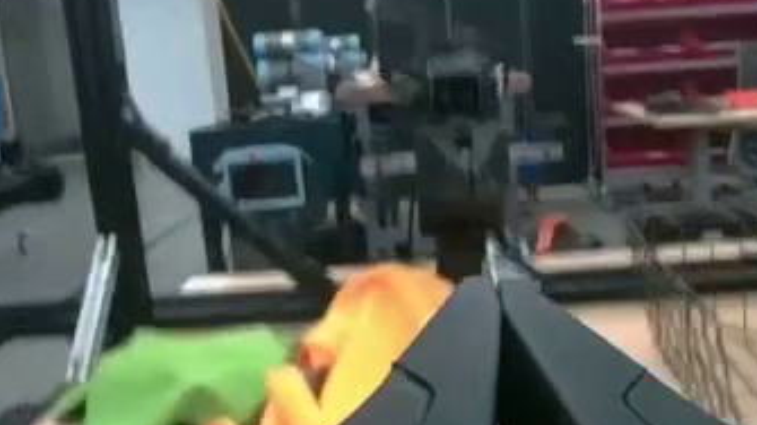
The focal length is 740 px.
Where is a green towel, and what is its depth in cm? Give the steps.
Location: (172, 380)
Edge pixels: (57, 411), (287, 354)
Apparent span = √((287 - 57)² + (411 - 354)²) = 237 px
Physical span ≈ 19.3 cm
Distance from the camera = focal length · physical span / apparent span = 740 · 19.3 / 237 = 60.3 cm
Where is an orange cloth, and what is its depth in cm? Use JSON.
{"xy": [389, 299], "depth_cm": 61.8}
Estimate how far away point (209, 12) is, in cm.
447.8
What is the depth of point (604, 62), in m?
4.089
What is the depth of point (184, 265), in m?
3.449
